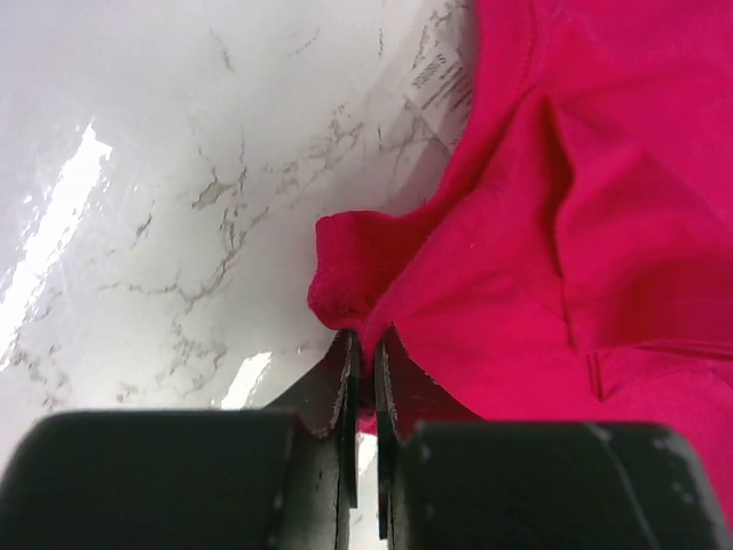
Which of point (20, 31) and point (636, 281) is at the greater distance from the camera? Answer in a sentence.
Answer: Depth comparison of point (20, 31) and point (636, 281): the farther is point (636, 281).
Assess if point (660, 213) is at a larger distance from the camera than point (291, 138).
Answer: yes
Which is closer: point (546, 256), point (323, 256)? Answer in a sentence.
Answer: Of point (323, 256) and point (546, 256), the one nearer the lens is point (323, 256).
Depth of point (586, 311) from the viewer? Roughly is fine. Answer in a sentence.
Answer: Looking through the camera, point (586, 311) is about 20 cm away.
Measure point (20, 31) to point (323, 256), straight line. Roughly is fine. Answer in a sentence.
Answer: Point (323, 256) lies at a distance from point (20, 31) of about 10 cm.
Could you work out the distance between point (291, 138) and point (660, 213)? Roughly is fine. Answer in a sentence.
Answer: As the crow flies, point (291, 138) to point (660, 213) is 15 cm.
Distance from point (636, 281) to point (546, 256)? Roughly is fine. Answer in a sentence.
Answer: The vector from point (546, 256) to point (636, 281) has a length of 5 cm.
